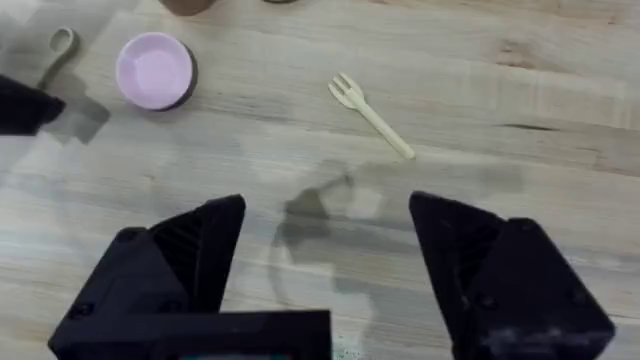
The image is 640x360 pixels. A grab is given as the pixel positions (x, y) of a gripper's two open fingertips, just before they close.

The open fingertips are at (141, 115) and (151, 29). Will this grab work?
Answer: Yes

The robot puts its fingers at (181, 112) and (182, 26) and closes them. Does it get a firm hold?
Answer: No

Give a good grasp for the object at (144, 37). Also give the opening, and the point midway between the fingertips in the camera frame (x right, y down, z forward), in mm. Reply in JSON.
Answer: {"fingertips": [[137, 110], [181, 35]], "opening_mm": 90, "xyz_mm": [-171, -105, 378]}

